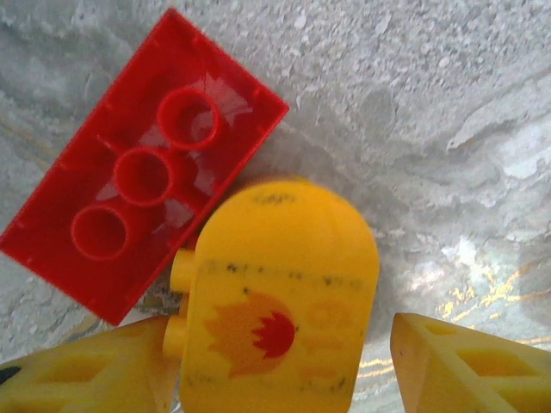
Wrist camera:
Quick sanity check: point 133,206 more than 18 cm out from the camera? nope
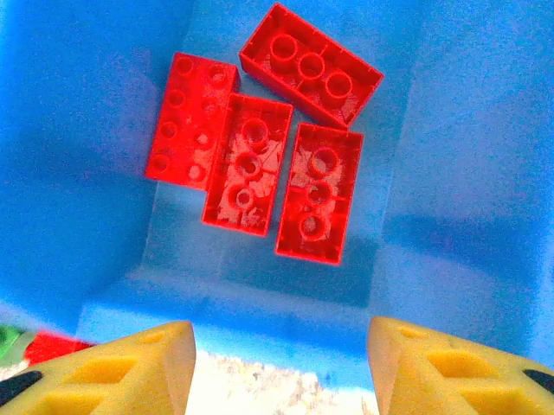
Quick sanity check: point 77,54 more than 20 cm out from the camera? nope
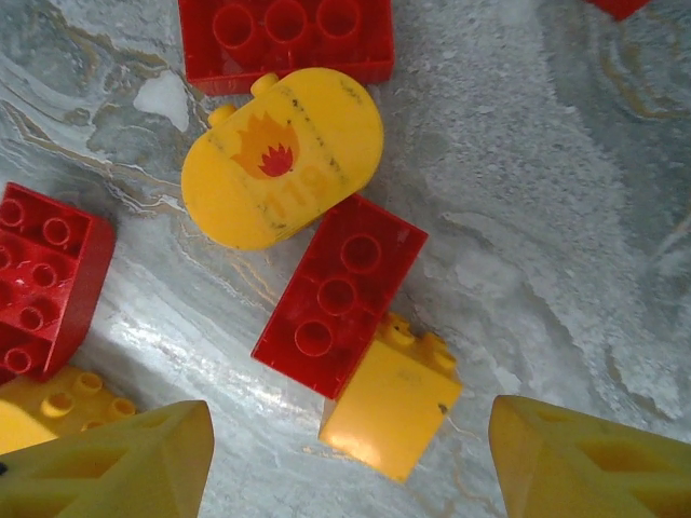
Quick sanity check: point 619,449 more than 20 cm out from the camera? nope
